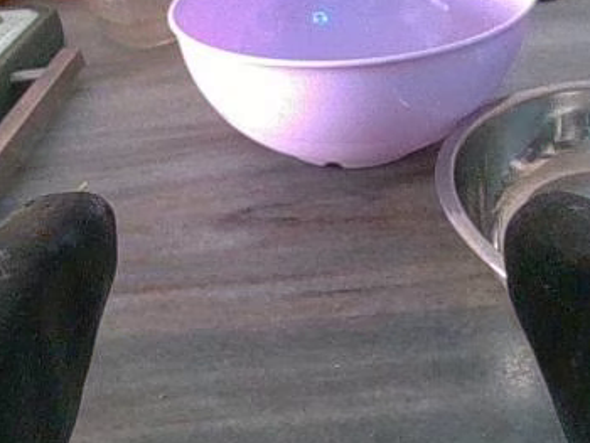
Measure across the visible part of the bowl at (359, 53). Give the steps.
True span ≈ 11.4 cm
Opposite edges: (189, 70), (521, 37)
Apparent span = √((521 - 189)² + (70 - 37)²) = 334 px
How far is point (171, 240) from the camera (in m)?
0.244
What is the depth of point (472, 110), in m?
0.236
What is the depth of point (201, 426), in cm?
17.7
